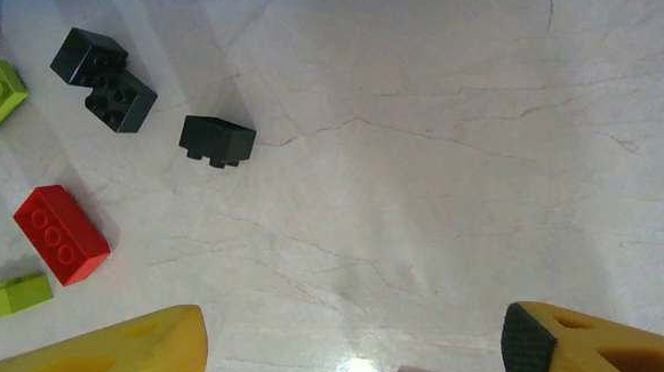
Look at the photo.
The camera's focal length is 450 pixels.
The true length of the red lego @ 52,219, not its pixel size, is 0.067m.
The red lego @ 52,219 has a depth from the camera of 0.304m.
